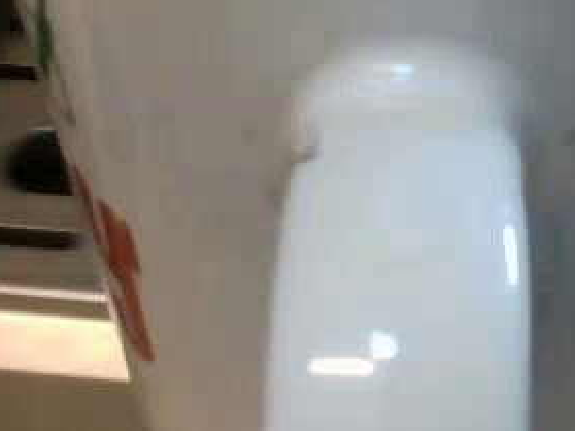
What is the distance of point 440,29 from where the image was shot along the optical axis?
0.089 meters

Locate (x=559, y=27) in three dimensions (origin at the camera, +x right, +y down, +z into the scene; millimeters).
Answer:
(19, -13, 91)

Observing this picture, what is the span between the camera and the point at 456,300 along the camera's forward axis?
0.247ft

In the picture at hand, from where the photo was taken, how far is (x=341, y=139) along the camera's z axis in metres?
0.086

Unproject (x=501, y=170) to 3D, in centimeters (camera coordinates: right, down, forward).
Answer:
(1.4, -0.3, 8.5)

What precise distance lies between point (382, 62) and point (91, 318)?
0.525 ft

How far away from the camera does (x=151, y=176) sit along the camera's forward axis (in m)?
0.106

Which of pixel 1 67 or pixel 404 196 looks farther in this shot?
pixel 1 67

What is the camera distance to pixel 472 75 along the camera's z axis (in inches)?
3.54

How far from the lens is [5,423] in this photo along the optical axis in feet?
0.810

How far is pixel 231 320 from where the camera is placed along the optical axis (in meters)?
0.117

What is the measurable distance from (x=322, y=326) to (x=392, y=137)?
17mm

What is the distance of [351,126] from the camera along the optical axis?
86 mm

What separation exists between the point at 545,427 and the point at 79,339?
0.427 feet

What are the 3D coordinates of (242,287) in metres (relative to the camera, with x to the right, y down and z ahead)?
(-0.004, 0.006, 0.112)

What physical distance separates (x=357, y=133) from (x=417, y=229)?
1.1 cm

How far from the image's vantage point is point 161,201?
0.354 feet

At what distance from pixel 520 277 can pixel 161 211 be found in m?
0.040
